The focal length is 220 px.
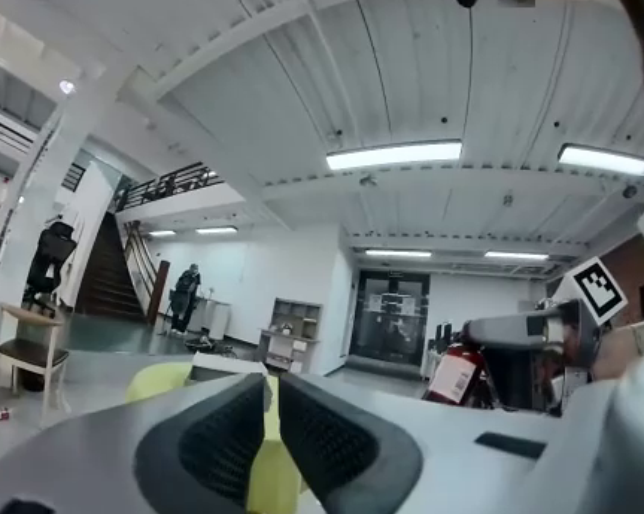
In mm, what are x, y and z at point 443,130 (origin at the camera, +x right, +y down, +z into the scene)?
(1238, -1228, 2039)

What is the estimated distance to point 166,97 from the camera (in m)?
1.654

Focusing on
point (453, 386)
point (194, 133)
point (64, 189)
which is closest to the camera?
point (453, 386)

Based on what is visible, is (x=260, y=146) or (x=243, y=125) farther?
(x=260, y=146)

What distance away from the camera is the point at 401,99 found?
178.8 centimetres

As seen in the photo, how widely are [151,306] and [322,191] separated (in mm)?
3555

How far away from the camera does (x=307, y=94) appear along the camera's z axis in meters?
1.824

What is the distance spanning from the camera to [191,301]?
11.334 ft

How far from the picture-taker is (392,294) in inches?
241.66

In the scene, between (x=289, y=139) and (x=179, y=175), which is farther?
(x=179, y=175)

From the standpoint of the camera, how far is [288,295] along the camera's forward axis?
401.5cm

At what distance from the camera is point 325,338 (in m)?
3.836

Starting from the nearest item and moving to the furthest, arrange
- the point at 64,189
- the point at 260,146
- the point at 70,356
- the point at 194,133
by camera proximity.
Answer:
1. the point at 70,356
2. the point at 194,133
3. the point at 260,146
4. the point at 64,189

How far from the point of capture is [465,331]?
0.713 feet

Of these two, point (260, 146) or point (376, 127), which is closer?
point (376, 127)

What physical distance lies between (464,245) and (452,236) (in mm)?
325

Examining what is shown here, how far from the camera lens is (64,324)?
1.424 meters

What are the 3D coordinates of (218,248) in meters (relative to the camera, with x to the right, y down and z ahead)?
(-2.392, -0.224, 4.865)

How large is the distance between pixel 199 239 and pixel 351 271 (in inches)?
152.09

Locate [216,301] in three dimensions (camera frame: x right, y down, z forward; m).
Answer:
(-2.073, 0.905, 4.107)

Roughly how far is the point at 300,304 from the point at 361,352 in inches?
118.72

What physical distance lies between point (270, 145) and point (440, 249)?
400.6cm

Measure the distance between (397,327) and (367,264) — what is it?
5.992ft
